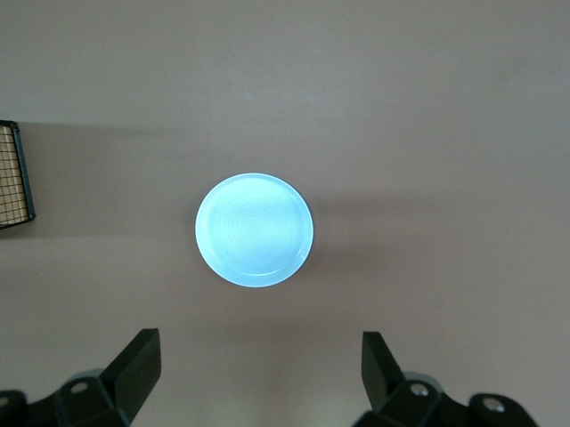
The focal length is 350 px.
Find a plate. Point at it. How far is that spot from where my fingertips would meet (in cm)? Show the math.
Where the fingertips would meet: pixel (264, 340), depth ≈ 16.4 cm
Plate: pixel (254, 221), depth ≈ 55.0 cm
Ahead = object depth - fingertip depth = 55.0 - 16.4 = 38.6 cm
Right of the fingertips ≈ -4.2 cm
Down from the fingertips ≈ -4.8 cm
Straight-line distance = √(ahead² + right² + down²) = √(38.6² + (-4.2)² + (-4.8)²) = 39.1 cm
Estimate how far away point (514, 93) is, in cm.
50.7
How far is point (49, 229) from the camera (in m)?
0.56
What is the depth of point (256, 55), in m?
0.50
